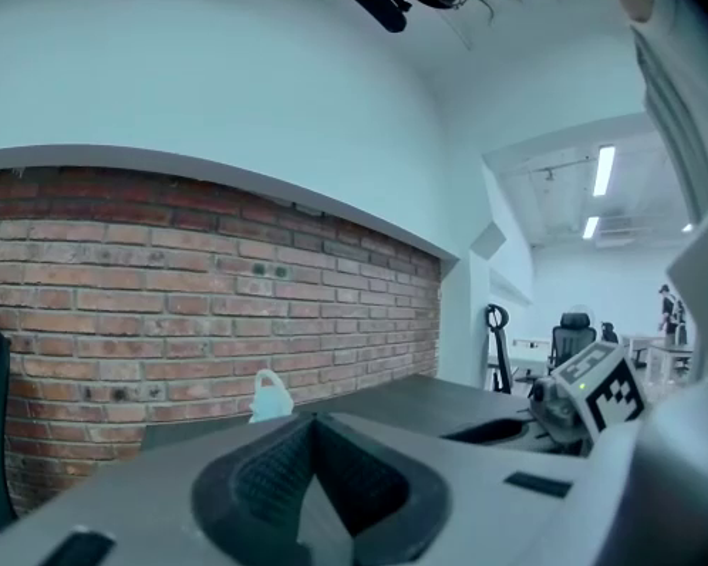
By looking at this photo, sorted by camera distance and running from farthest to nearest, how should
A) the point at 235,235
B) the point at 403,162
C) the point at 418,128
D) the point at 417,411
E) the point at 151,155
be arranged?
the point at 418,128 > the point at 403,162 > the point at 417,411 > the point at 235,235 > the point at 151,155

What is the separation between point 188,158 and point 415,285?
1092mm

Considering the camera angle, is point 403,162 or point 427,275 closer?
point 403,162

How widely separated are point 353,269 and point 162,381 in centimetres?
74.1

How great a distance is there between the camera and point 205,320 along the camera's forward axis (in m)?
0.477

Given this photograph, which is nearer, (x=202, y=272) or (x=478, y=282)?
(x=202, y=272)

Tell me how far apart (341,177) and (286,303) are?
17.87 inches

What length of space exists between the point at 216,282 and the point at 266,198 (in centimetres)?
31.3

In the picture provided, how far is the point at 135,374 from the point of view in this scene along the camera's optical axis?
0.331m

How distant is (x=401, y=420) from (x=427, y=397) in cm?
22.7

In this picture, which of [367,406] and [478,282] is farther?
[478,282]

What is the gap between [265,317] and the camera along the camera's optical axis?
0.594 metres

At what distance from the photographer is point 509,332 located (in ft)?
9.361

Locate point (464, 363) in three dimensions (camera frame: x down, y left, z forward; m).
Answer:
(0.453, -0.659, 1.167)

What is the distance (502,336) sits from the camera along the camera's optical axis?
1140 millimetres

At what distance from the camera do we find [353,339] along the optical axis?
0.819m

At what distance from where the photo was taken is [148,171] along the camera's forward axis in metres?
0.370

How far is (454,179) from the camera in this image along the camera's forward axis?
1.319 metres

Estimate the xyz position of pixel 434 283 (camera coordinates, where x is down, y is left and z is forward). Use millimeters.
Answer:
(-1, -487, 1296)

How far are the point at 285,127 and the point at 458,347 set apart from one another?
1343 mm

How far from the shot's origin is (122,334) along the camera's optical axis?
328 millimetres

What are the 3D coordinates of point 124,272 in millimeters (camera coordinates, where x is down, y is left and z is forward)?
(-45, 552, 348)

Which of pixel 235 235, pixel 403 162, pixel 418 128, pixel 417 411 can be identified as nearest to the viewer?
pixel 235 235
